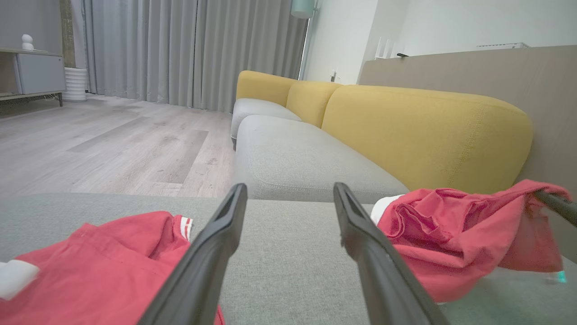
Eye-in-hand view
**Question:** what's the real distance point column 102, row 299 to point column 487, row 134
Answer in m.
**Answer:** It's about 0.88 m.

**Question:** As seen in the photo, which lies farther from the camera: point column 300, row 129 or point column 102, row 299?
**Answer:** Point column 300, row 129 is the farther one.

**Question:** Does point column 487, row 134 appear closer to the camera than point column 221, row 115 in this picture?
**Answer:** Yes

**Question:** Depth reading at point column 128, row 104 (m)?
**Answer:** The camera is 2.67 m from point column 128, row 104.

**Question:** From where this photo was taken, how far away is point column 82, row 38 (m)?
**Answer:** The camera is 2.64 m from point column 82, row 38.

